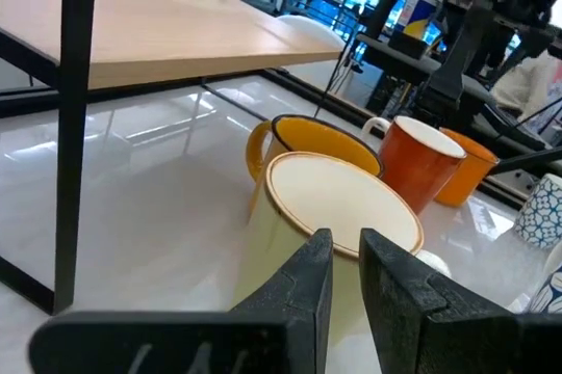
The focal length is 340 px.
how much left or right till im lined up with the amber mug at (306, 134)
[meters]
0.022 left
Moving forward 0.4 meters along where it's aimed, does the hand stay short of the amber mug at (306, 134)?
nope
